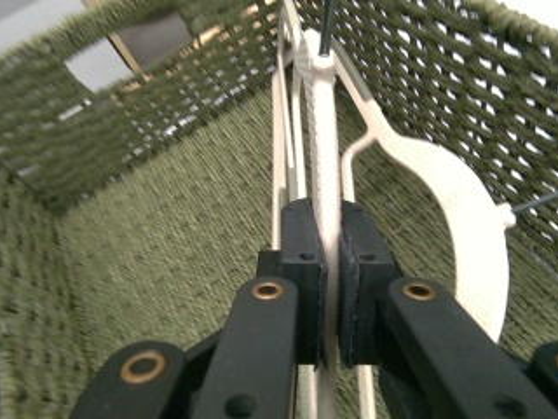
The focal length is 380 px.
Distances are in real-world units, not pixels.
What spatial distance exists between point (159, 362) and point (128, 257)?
23.1cm

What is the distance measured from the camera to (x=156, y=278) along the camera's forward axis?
257 mm

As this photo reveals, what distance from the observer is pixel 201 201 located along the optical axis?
280mm

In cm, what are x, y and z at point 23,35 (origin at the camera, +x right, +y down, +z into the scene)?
(-75.3, -51.1, 111.4)

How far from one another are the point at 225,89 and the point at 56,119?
128 millimetres

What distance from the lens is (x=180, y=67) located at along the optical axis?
282 millimetres

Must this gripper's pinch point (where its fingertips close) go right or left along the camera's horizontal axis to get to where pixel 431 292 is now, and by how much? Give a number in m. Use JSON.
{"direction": "right", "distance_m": 0.018}

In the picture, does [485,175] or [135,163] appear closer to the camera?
[485,175]

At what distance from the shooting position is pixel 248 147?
295mm

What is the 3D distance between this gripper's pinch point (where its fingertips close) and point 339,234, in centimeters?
2.1

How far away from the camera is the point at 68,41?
234mm

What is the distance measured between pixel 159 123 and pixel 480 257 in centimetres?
25.7

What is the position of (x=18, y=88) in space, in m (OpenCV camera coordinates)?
(-0.164, -0.076, 0.238)

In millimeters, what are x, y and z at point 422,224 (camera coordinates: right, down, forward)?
(88, 9, 229)

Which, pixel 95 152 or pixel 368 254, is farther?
pixel 95 152

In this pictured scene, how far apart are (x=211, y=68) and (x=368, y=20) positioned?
0.425 feet

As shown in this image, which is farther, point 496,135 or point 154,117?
point 154,117

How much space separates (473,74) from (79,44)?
229 mm

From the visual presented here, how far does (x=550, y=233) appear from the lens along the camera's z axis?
0.193 m

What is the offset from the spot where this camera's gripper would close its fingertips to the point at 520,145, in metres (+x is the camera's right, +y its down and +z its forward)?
(0.102, -0.037, 0.061)

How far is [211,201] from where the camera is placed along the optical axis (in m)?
0.277

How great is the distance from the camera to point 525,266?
0.203m

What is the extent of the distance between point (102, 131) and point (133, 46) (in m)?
1.537

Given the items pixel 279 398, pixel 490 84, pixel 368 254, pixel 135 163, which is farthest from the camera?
pixel 135 163

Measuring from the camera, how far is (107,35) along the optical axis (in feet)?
0.799

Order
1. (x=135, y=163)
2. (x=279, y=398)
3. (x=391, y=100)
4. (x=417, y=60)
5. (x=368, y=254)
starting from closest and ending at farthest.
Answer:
(x=279, y=398) → (x=368, y=254) → (x=417, y=60) → (x=391, y=100) → (x=135, y=163)

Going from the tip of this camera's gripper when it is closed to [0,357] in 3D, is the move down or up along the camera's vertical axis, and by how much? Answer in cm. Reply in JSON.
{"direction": "down", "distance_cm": 5.9}
